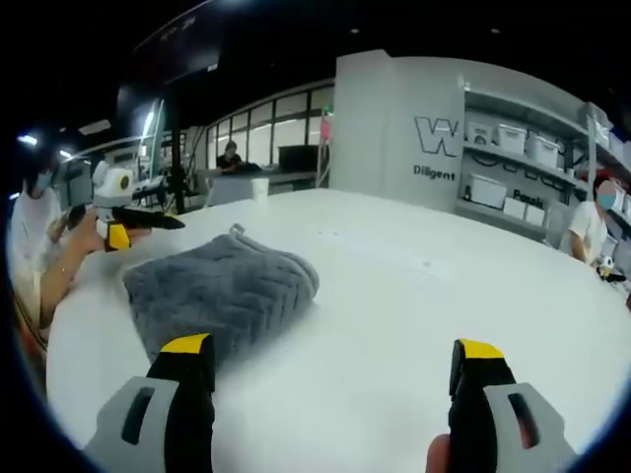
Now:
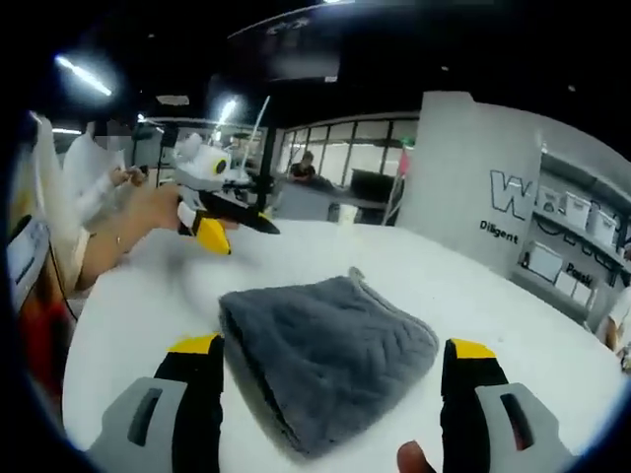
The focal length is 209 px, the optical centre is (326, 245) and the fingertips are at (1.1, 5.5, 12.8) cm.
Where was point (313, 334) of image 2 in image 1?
[178, 283]
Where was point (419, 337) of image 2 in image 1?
[278, 265]
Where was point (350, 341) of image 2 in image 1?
[205, 281]
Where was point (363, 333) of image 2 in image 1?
[219, 272]
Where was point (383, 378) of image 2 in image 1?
[230, 308]
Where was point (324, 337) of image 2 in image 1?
[186, 283]
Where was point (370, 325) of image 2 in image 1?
[229, 265]
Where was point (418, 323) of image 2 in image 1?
[286, 256]
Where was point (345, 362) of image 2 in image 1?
[198, 299]
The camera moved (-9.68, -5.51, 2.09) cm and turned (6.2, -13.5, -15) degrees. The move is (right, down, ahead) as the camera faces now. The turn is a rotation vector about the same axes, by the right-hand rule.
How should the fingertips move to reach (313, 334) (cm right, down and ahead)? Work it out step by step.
Same point in image 1: (178, 283)
Lens distortion: too large to triangulate
Depth by eye ≈ 17.4 cm
Right of the camera ≈ -1.2 cm
Down from the camera ≈ 7.9 cm
Offset = (right, down, depth) - fingertips = (-1.2, 7.9, 17.4) - (1.1, 5.5, 12.8) = (-2.3, 2.4, 4.6) cm
Is that point where the fingertips would close? no
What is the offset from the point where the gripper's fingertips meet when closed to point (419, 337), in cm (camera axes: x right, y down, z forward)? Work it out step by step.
Same point in image 1: (278, 265)
Lens distortion: too large to triangulate
Depth by eye ≈ 17.6 cm
Right of the camera ≈ 9.1 cm
Down from the camera ≈ 9.0 cm
Offset = (right, down, depth) - fingertips = (9.1, 9.0, 17.6) - (1.1, 5.5, 12.8) = (8.0, 3.5, 4.8) cm
Is that point where the fingertips would close? no
